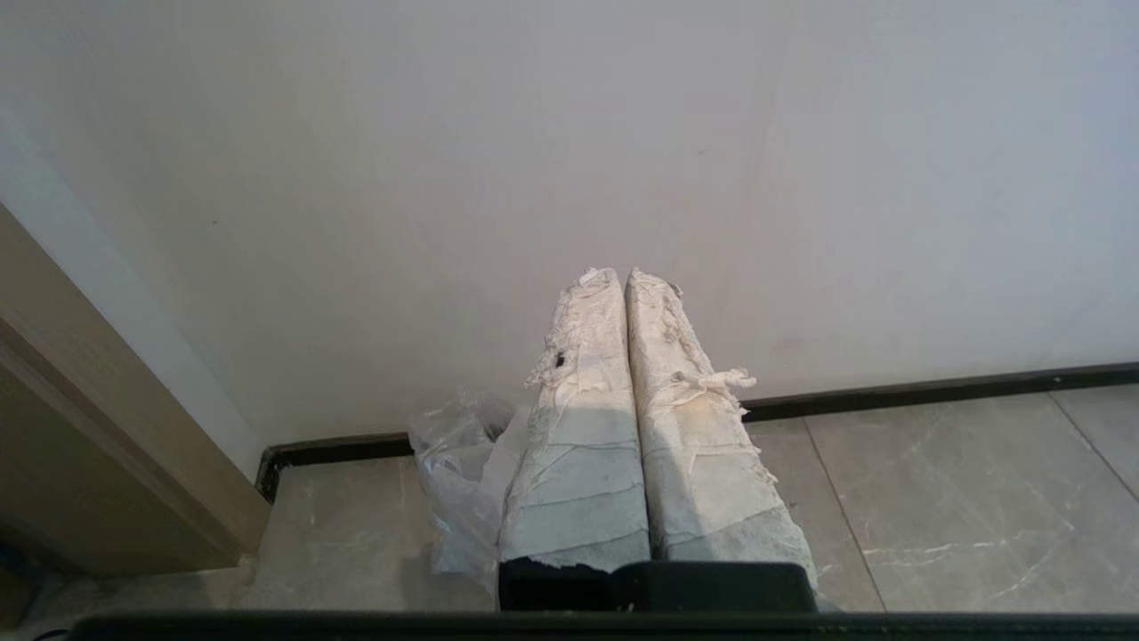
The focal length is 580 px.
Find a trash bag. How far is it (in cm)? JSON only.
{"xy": [468, 434], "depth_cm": 67.1}
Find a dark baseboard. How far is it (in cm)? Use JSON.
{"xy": [334, 450], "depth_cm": 88.5}
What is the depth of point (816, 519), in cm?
79.7
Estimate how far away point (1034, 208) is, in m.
0.664
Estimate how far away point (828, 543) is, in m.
0.772
